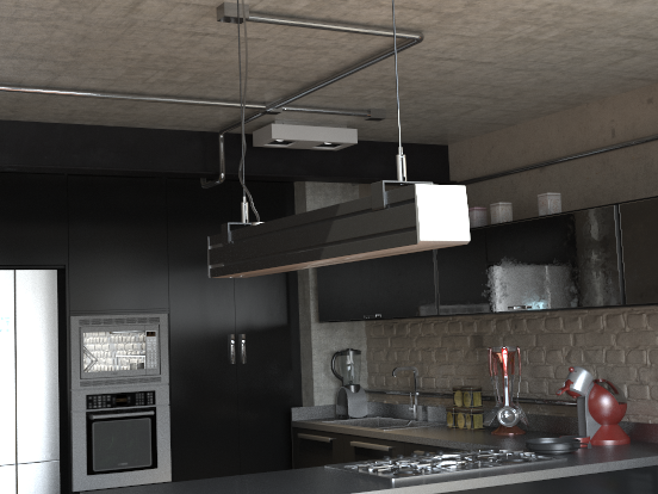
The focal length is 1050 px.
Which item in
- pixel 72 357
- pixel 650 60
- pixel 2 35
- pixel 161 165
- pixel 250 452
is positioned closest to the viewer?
pixel 2 35

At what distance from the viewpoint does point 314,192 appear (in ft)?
21.9

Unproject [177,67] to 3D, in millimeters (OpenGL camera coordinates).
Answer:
(-577, 681, -3975)

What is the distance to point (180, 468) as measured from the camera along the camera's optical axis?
20.5 feet

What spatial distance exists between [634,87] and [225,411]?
313 centimetres

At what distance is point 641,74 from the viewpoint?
4.43 metres

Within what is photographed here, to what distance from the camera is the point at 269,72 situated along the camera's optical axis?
4.11 m

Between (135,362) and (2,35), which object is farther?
(135,362)

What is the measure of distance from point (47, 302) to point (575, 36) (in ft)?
11.3

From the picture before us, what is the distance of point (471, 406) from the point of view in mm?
5457

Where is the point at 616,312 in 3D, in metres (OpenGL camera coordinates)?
(1.31, -0.29, -4.84)

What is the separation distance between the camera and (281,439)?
259 inches

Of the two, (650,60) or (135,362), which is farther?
(135,362)

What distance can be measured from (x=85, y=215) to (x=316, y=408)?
6.02 feet

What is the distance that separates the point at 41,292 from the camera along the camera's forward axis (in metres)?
5.93

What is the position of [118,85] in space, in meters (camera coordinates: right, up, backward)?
(-0.85, 0.65, -4.22)

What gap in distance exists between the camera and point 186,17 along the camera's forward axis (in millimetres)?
3351

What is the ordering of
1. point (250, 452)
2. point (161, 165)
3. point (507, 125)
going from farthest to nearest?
point (250, 452) > point (507, 125) > point (161, 165)

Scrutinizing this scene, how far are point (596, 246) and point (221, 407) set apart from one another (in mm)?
2843

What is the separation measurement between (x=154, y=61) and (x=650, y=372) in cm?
252

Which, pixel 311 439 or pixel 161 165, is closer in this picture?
pixel 161 165

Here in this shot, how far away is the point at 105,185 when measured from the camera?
6.18m

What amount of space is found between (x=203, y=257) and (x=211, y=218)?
0.24 meters
